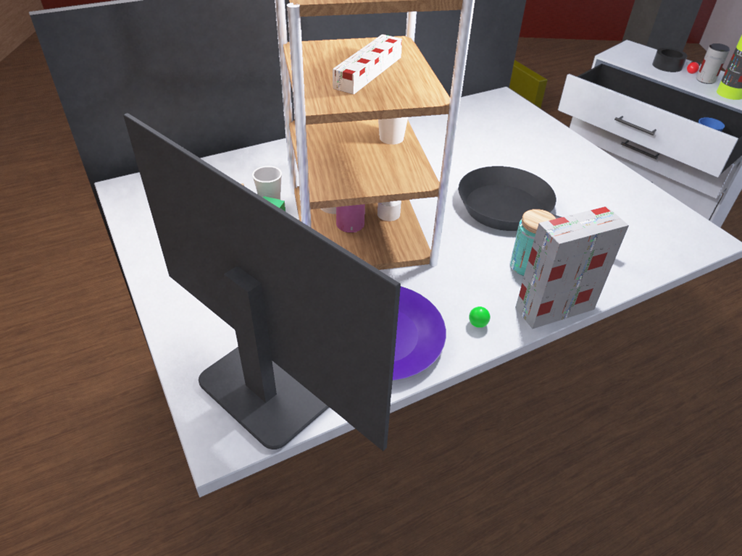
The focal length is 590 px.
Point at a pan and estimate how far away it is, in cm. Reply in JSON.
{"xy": [504, 195], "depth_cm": 150.9}
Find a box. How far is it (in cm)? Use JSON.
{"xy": [366, 64], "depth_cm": 108.2}
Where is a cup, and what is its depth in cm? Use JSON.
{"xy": [271, 186], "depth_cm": 138.6}
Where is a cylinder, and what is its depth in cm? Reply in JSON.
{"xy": [389, 211], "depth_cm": 137.5}
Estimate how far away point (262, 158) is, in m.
1.613
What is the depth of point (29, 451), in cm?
180.6
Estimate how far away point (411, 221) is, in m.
1.399
